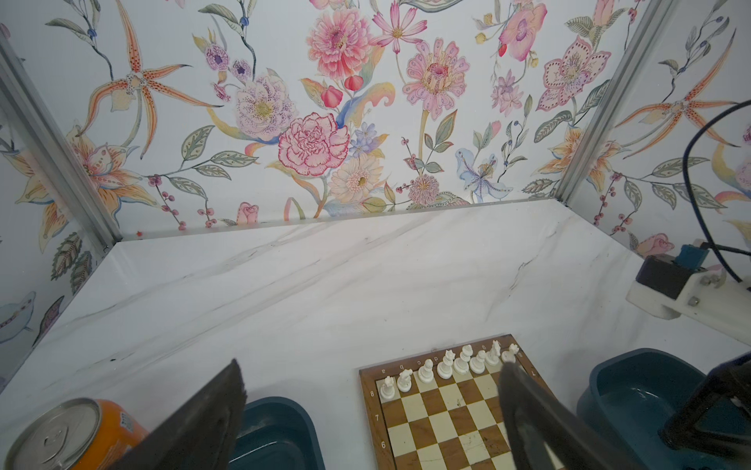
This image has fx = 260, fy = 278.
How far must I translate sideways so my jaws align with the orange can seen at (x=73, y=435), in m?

It comes to 0.224 m to the left.

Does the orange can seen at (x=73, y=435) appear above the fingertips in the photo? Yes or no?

No.

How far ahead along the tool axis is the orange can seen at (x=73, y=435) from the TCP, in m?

Approx. 0.054 m.

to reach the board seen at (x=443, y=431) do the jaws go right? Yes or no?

Yes.

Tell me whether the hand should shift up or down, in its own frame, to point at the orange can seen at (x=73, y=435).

It's down in the gripper's frame.

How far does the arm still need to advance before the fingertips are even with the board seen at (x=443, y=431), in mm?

Something like 110 mm.

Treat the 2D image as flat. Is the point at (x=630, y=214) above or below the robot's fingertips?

In the 2D image, the point at (x=630, y=214) is above the robot's fingertips.

